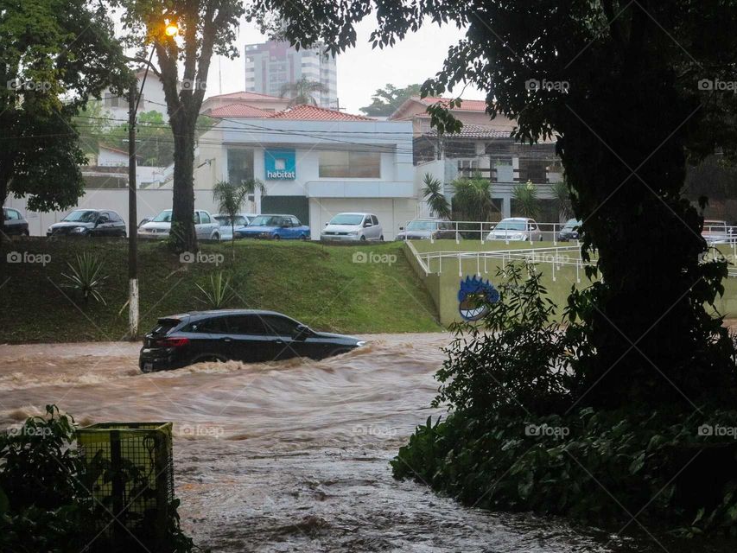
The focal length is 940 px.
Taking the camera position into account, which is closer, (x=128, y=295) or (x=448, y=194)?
(x=128, y=295)

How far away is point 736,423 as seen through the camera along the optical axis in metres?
6.32

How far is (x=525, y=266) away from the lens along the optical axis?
9.66 metres

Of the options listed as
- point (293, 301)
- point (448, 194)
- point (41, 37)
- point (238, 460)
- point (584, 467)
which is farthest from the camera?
point (448, 194)

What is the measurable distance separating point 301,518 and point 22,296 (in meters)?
22.9

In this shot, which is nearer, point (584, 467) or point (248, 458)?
point (584, 467)

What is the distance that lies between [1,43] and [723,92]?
785 inches

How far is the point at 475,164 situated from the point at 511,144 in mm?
2356

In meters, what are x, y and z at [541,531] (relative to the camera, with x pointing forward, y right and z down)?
(6.56, 1.21, 1.78)

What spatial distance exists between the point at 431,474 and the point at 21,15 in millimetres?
20952

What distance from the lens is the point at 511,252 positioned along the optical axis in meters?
34.8

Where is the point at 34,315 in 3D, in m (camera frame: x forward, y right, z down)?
(27.48, -9.83, 1.16)

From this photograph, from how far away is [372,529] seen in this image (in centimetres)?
724

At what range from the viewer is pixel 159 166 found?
71134mm

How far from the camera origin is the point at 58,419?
540 cm

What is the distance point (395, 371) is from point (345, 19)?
11746mm

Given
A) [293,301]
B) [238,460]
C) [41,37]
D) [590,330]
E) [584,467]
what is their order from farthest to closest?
[293,301]
[41,37]
[238,460]
[590,330]
[584,467]

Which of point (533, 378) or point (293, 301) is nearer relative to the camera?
point (533, 378)

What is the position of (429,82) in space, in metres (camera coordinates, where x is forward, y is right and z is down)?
(10.27, 0.67, -2.12)

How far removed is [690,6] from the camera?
386 inches

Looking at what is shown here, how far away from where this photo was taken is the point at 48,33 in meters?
25.1

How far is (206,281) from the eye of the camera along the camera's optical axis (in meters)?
30.7

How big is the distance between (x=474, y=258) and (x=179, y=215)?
33.3ft
